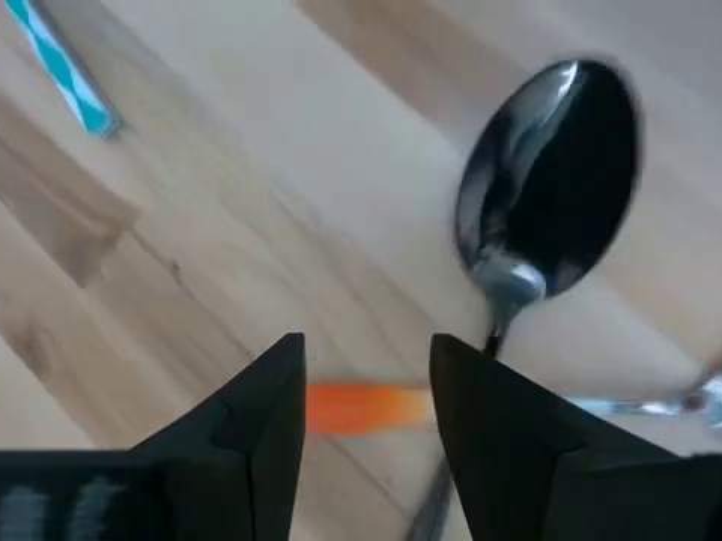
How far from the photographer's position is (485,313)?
0.502 ft

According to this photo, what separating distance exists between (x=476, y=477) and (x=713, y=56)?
132 millimetres

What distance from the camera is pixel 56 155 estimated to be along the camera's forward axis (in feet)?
0.582

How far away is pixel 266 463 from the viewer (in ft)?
0.222

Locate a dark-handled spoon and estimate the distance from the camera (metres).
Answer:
(555,143), 0.125 metres

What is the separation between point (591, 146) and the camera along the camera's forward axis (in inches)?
4.90

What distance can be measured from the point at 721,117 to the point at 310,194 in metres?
0.117

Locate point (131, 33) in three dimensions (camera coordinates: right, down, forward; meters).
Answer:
(-0.083, -0.085, 0.169)

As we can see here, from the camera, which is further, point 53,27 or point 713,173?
point 53,27

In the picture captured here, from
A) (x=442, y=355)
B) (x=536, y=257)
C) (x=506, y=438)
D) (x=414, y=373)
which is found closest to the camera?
(x=506, y=438)

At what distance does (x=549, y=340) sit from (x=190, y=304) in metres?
0.120

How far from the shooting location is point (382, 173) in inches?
6.14

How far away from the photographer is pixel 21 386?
0.188 meters

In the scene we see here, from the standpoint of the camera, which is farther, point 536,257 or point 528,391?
point 536,257

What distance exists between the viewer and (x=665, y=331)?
0.474ft

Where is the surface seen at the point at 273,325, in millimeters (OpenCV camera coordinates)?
(-31, 19, 166)

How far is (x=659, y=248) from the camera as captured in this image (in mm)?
143

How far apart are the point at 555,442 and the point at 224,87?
0.491ft
